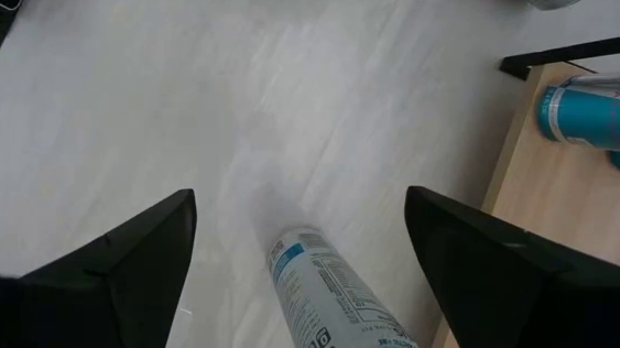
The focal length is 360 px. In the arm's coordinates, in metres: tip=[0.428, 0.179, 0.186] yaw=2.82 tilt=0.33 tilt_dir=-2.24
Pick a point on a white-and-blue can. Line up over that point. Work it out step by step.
White-and-blue can: at (579, 105)
Where the gripper would land: (251, 159)
Offset right in the image ≈ 0.219 m
Offset up in the image ≈ 0.042 m
Image right, in the arm's axes = (cos(yaw), sin(yaw)) = (cos(2.82), sin(2.82)) = (-0.949, 0.316)
Image up, in the arm's axes = (-sin(yaw), cos(yaw)) = (-0.316, -0.949)
Move = offset right × image right + offset up × image up = 0.219 × (-0.949, 0.316) + 0.042 × (-0.316, -0.949) = (-0.221, 0.029) m
Goal = tip + move = (0.428, 0.179) + (-0.221, 0.029) = (0.207, 0.208) m
Distance to move = √((-0.221)² + 0.029²) = 0.223 m
Lined up before moving (within 0.02 m)? 0.223 ≥ 0.02, so no
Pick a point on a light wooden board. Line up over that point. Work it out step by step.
Light wooden board: at (552, 194)
Where the gripper would land: (251, 159)
Offset right in the image ≈ 0.240 m
Offset up in the image ≈ -0.027 m
Image right, in the arm's axes = (cos(yaw), sin(yaw)) = (cos(2.82), sin(2.82)) = (-0.949, 0.316)
Image up, in the arm's axes = (-sin(yaw), cos(yaw)) = (-0.316, -0.949)
Move = offset right × image right + offset up × image up = 0.240 × (-0.949, 0.316) + (-0.027) × (-0.316, -0.949) = (-0.219, 0.101) m
Goal = tip + move = (0.428, 0.179) + (-0.219, 0.101) = (0.209, 0.280) m
Distance to move = √((-0.219)² + 0.101²) = 0.241 m
Lined up before moving (within 0.02 m)? 0.241 ≥ 0.02, so no
